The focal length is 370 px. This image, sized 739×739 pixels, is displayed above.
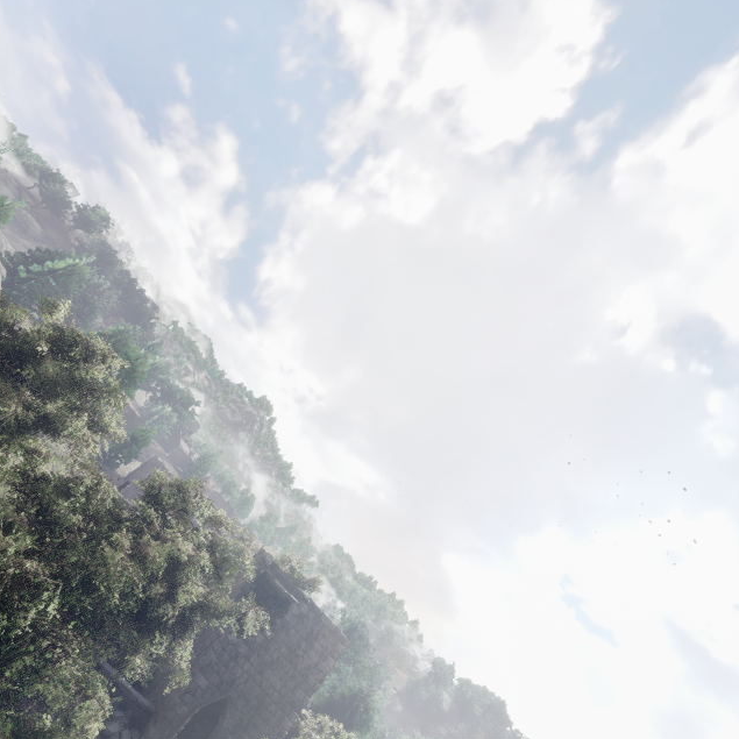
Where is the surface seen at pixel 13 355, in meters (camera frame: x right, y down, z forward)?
(-14.06, -0.54, 14.67)

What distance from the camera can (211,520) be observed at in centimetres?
1615

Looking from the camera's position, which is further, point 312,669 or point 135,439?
point 135,439

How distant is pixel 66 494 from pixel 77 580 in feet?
8.38

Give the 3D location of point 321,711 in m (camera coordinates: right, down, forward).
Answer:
(-3.86, 27.58, 29.99)

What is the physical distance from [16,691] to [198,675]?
13.0 meters

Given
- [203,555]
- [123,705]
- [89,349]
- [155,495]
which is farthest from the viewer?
[123,705]

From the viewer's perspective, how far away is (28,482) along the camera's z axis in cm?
990

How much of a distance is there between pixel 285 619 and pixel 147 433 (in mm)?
26650

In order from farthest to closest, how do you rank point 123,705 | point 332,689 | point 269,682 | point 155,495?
point 332,689
point 269,682
point 123,705
point 155,495

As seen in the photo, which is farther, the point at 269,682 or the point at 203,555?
the point at 269,682

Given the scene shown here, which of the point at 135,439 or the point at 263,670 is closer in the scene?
the point at 263,670

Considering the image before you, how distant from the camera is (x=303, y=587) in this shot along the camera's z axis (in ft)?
93.3

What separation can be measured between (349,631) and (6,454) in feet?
140

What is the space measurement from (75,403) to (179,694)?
14.9 metres

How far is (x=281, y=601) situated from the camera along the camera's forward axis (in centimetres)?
2381

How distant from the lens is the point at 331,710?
1196 inches

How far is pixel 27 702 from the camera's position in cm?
1283

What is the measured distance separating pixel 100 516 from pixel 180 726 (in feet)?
47.4

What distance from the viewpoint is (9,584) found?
6863 mm

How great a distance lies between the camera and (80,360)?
54.9ft

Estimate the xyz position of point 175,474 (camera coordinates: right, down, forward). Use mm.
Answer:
(-35458, 19156, 67812)

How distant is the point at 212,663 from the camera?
18711 millimetres
